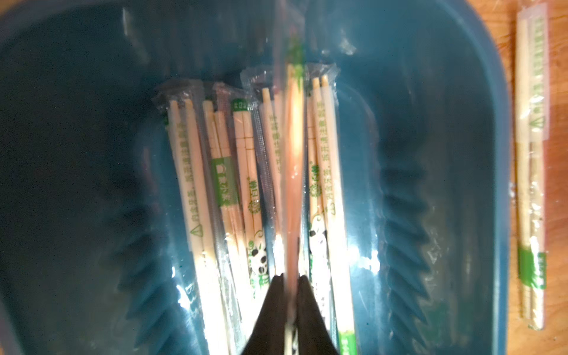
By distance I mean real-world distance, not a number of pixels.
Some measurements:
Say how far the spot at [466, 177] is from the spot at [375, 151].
Measured point to point, the spot at [466, 177] and the spot at [375, 151] are 4.8 centimetres apart.
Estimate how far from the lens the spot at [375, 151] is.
The distance between the lens and the spot at [375, 151] is 12.2 centimetres.
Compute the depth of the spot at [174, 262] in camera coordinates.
From the lens, the spot at [174, 262] is about 12.2 centimetres away.
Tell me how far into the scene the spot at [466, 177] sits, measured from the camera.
The distance from the camera to the spot at [466, 177] is 7.9 centimetres.
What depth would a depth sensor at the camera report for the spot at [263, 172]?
The distance between the camera and the spot at [263, 172] comes out to 11.6 centimetres.
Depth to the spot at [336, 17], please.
The spot at [336, 17] appears at a camera distance of 7.3 centimetres.
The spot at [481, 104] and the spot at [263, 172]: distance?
The segment joining the spot at [481, 104] and the spot at [263, 172] has a length of 9.5 centimetres.
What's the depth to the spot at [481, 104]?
The distance between the camera and the spot at [481, 104] comes out to 6.6 centimetres.
